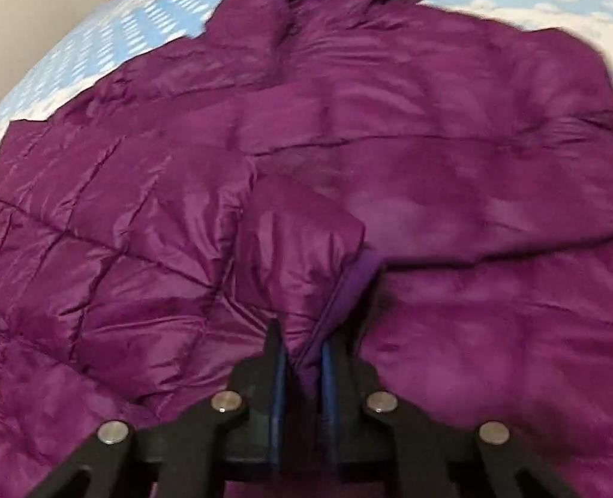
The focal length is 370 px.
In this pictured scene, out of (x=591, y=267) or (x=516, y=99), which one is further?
(x=516, y=99)

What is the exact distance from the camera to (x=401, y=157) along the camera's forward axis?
16.2cm

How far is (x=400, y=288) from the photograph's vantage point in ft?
0.429

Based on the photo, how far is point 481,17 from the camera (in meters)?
0.230

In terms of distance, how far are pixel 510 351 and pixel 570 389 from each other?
0.027 metres

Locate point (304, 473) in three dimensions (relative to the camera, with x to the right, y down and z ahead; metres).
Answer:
(0.000, 0.070, 0.100)

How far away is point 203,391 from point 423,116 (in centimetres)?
16.4

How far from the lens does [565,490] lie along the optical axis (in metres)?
0.045

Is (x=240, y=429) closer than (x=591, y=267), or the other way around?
(x=240, y=429)

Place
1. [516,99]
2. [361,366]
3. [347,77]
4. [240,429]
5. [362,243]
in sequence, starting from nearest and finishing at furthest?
[240,429] → [361,366] → [362,243] → [516,99] → [347,77]

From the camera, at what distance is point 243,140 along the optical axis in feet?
0.647

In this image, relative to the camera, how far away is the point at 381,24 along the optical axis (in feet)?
0.789

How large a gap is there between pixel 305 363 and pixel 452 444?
0.055 metres

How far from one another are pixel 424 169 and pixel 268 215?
7.4 centimetres

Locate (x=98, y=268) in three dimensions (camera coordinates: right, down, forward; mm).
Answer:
(-95, 10, 148)

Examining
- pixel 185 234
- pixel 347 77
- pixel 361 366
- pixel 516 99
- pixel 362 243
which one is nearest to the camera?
pixel 361 366

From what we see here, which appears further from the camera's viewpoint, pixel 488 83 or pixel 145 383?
pixel 488 83

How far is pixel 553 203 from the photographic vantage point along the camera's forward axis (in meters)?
0.129

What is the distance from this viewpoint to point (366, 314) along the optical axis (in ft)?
0.407

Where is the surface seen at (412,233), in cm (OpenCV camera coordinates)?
(4.1, -0.6, 13.8)

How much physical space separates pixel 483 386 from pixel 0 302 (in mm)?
243

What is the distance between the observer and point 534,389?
0.097m

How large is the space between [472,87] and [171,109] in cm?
20.8
